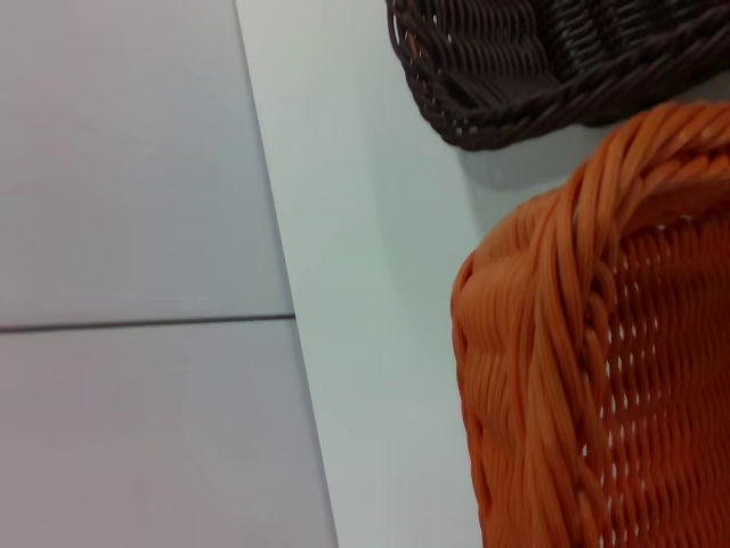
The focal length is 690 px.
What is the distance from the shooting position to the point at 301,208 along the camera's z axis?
1.641 feet

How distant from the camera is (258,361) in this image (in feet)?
1.551

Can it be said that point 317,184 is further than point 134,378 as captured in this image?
Yes

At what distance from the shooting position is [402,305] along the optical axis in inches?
17.59

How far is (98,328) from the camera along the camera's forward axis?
393 millimetres

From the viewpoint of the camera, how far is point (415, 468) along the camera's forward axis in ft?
1.481

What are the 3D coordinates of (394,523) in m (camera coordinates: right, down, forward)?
(0.024, 0.164, 0.464)

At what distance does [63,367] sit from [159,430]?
67mm

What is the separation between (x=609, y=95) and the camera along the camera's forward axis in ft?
1.040

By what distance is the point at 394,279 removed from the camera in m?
0.451

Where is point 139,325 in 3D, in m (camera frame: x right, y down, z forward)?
(-0.129, 0.029, 0.413)

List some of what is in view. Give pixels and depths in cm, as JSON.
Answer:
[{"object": "brown basket", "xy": [536, 69], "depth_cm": 44.2}]

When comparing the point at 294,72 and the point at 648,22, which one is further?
the point at 294,72

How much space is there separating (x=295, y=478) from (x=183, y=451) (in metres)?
0.093

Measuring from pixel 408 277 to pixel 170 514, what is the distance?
19.8cm

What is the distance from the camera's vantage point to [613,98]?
31.8 cm

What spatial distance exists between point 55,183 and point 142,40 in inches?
5.16

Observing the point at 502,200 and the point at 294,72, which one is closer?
the point at 502,200
